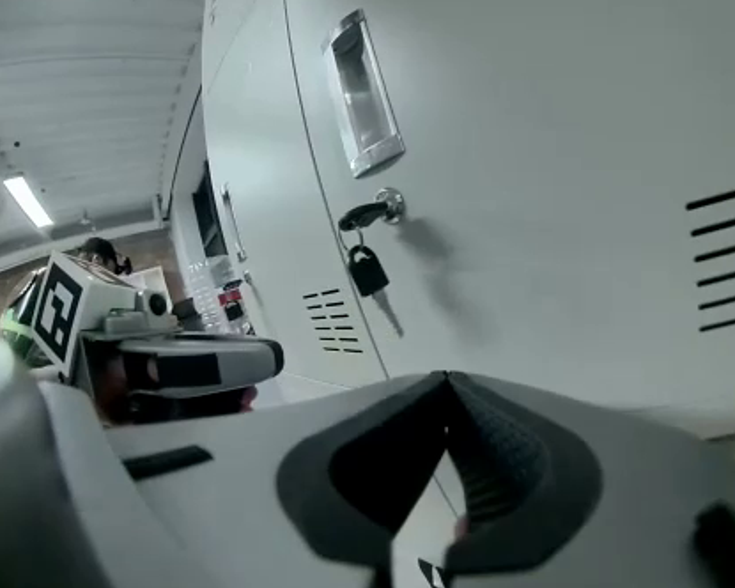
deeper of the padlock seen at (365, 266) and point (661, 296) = padlock seen at (365, 266)
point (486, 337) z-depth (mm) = 136
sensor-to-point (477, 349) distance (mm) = 144
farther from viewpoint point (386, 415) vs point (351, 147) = point (351, 147)
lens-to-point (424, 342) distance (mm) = 172
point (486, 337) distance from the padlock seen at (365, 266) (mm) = 75
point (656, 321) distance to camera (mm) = 73
